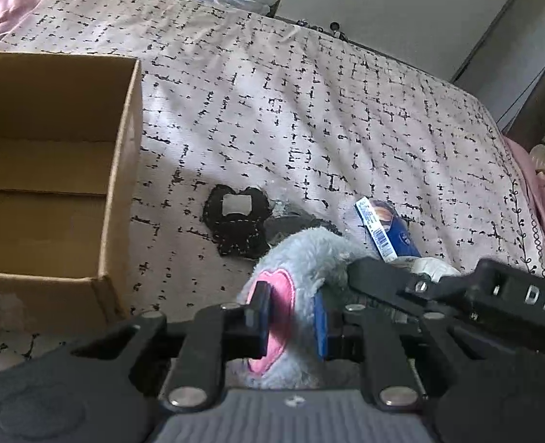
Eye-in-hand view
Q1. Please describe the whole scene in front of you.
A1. My black gripper is reaching over a surface covered with a white cloth that has a small dark pattern, and a fluffy pale grey item with a pink patch is at the fingers. Behind it are some dark objects and a small blue and white item. An open cardboard box stands on the left.

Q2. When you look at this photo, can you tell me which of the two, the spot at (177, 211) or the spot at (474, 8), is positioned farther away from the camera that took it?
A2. spot at (474, 8)

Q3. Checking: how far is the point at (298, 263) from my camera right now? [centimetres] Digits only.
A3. 14.3

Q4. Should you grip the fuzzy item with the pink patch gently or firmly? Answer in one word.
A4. Gently

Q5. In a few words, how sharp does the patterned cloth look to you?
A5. Reasonably sharp, slightly soft

